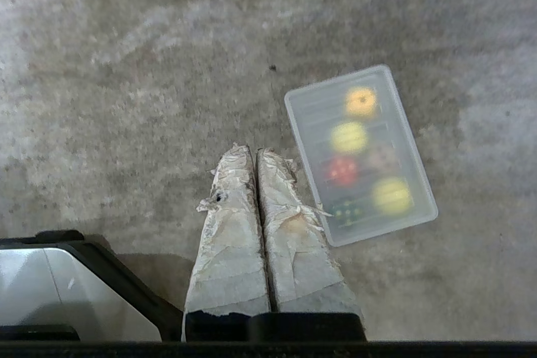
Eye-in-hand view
Is the box @ (300, 125) wider than what fits between fingers that open to 0.4 meters?
(a) Yes
(b) No
b
is the red die @ (342, 171) down or up from the yellow die @ (360, 101) in the frame
(a) up
(b) down
b
Determine whether the yellow die @ (360, 101) must move left or right to become horizontally centred in the image.
(a) left
(b) right
a
